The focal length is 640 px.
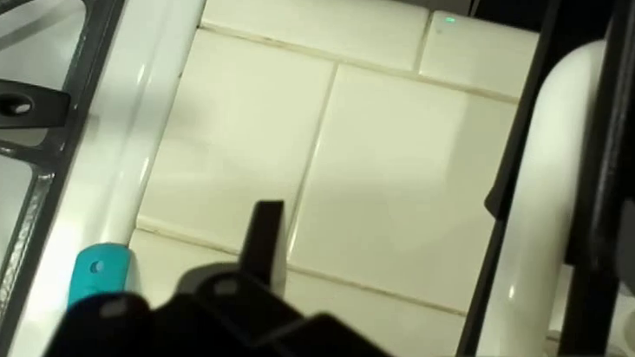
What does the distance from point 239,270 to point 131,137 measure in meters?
0.244

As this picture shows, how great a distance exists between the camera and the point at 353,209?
0.329 m

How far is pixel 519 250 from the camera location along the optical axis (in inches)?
8.07

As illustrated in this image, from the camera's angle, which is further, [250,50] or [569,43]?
[250,50]

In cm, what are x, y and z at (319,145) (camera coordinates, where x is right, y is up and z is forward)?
(0.1, 1.8, 33.5)

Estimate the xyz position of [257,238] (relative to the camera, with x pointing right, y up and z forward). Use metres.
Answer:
(-0.013, -0.013, 0.135)

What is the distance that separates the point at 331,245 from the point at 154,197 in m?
0.097

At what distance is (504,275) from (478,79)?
0.152m

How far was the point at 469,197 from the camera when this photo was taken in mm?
324

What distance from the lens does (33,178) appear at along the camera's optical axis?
1.145 feet

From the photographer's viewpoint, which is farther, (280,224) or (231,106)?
(231,106)

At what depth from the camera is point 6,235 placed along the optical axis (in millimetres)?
379

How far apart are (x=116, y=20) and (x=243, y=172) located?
4.53 inches

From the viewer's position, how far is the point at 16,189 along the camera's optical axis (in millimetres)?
381

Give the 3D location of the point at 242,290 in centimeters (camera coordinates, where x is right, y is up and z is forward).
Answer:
(-1.3, -2.0, 11.5)

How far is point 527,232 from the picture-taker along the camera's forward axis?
0.672 feet

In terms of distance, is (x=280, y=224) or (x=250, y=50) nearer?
(x=280, y=224)

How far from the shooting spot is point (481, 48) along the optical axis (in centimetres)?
33.2

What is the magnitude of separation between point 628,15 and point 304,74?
0.184 meters

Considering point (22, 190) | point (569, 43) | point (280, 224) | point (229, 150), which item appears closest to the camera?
point (280, 224)

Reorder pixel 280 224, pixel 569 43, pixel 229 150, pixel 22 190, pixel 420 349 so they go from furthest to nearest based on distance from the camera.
pixel 22 190 > pixel 229 150 > pixel 420 349 > pixel 569 43 > pixel 280 224

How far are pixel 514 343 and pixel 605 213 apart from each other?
0.050 m

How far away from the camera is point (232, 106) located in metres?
0.342
